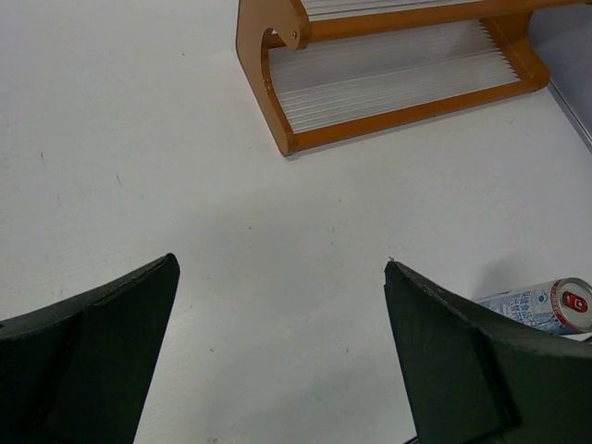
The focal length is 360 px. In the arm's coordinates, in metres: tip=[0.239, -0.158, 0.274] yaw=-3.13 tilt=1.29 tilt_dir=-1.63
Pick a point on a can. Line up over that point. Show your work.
Can: pixel (556, 307)
Where the gripper would land: (232, 333)
Gap right in the picture ≈ 0.288 m
Gap up in the picture ≈ 0.021 m
Picture right, in the arm's axes = (cos(yaw), sin(yaw)) = (cos(-3.13), sin(-3.13)) = (-1.000, -0.012)
Picture up, in the arm's axes = (-sin(yaw), cos(yaw)) = (0.012, -1.000)
Move = gap right × picture right + gap up × picture up = 0.288 × (-1.000, -0.012) + 0.021 × (0.012, -1.000) = (-0.288, -0.024) m
Target = tip + move = (0.239, -0.158) + (-0.288, -0.024) = (-0.049, -0.182) m
Distance to move = √((-0.288)² + (-0.024)²) = 0.289 m
Lined up before the move (within 0.02 m)? 0.289 ≥ 0.02, so no
